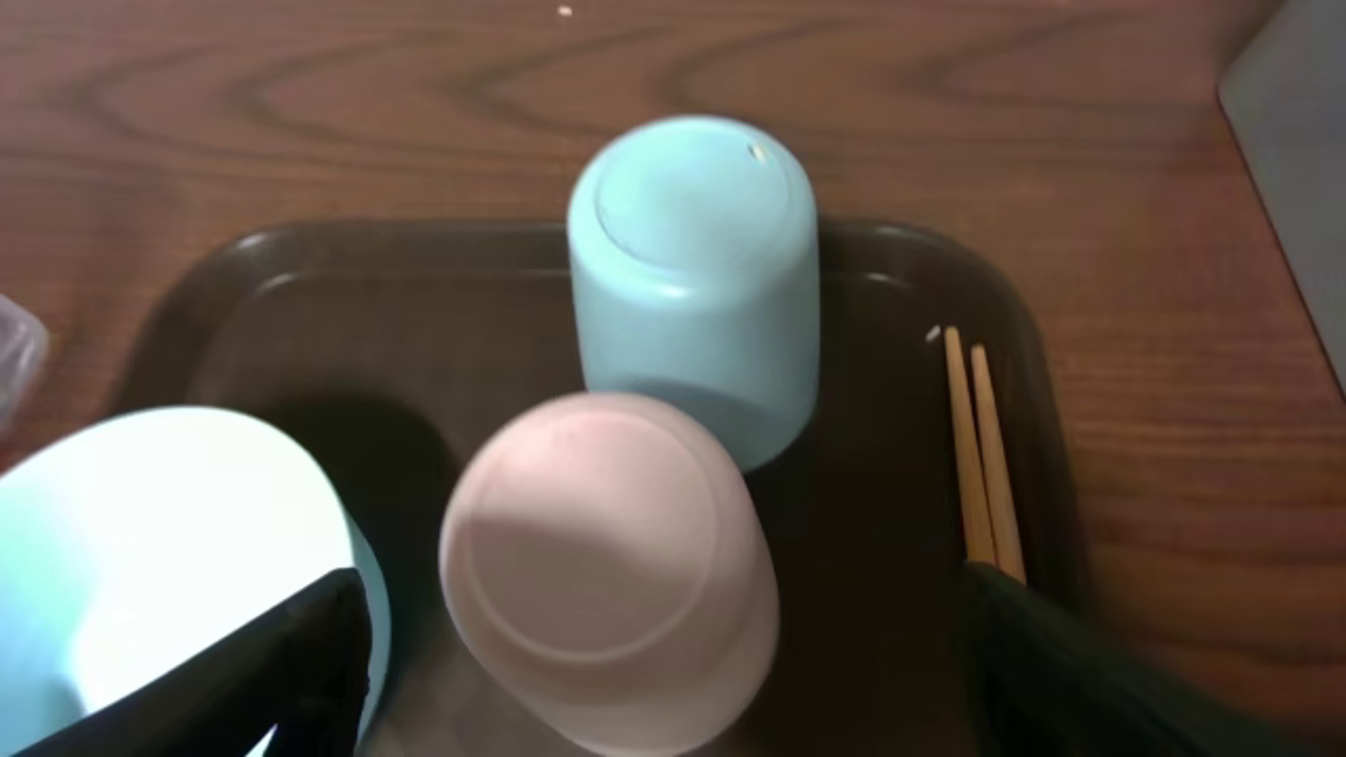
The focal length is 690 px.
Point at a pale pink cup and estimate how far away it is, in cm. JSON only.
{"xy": [610, 577], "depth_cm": 11.4}
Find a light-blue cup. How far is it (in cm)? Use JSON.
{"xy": [695, 213], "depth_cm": 15.1}
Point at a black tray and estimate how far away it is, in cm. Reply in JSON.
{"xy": [375, 333], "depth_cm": 24.4}
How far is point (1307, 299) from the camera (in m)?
0.22
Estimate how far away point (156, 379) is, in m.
0.23
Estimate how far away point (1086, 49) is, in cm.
28.7
